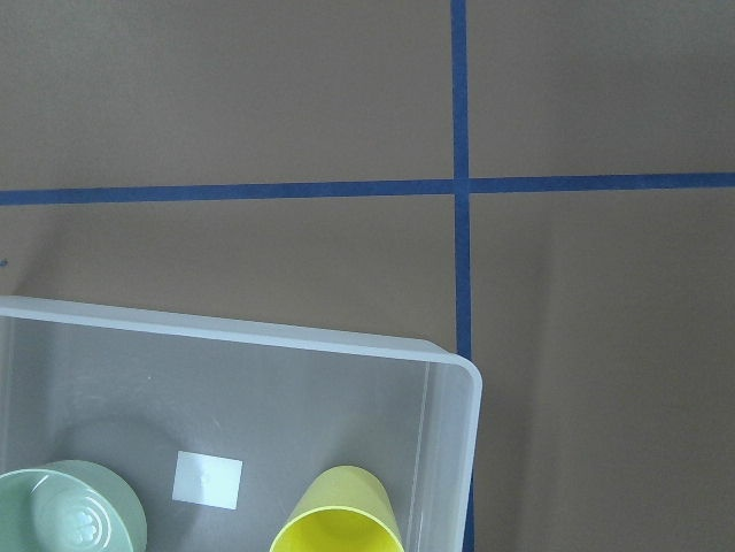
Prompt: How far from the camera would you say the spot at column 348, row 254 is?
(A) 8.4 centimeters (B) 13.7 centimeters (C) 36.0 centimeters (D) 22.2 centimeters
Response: C

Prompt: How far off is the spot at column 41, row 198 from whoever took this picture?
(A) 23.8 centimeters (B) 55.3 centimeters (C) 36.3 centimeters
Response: C

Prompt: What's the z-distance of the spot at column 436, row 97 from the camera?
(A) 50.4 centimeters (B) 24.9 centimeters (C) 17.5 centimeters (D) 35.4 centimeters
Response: D

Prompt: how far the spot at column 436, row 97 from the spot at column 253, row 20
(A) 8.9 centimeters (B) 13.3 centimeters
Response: B

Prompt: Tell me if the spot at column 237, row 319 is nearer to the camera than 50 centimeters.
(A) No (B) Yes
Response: B

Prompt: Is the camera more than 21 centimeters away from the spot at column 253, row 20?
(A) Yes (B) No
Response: A

